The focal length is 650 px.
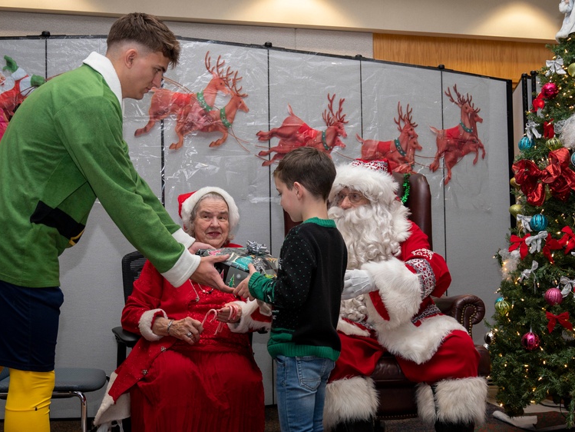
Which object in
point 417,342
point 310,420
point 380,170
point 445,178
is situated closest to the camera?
point 310,420

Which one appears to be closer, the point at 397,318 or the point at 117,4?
the point at 397,318

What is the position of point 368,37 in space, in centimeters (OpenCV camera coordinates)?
(74, -162, 582)

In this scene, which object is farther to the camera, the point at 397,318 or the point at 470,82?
the point at 470,82

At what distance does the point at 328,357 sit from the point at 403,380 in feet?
2.61

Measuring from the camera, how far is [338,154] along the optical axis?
419 centimetres

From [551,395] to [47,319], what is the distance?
101 inches

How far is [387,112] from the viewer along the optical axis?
171 inches

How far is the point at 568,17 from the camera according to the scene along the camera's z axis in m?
3.65

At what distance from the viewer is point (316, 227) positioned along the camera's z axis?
2.09 metres

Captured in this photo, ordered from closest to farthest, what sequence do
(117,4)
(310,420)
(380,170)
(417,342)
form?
(310,420) → (417,342) → (380,170) → (117,4)

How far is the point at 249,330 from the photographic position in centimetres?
286

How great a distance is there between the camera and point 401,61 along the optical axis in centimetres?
587

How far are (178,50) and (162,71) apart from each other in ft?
0.31

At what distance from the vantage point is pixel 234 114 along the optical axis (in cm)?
401

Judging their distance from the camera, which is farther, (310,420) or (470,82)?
(470,82)

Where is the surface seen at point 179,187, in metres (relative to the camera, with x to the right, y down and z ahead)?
(-0.65, -0.17, 3.92)

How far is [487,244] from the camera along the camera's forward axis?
4.65 metres

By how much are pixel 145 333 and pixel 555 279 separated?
204cm

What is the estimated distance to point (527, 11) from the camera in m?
6.03

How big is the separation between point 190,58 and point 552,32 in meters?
3.86

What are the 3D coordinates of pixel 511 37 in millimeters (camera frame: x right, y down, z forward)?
(2109, -1680, 5984)

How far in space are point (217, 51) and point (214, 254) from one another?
1895mm
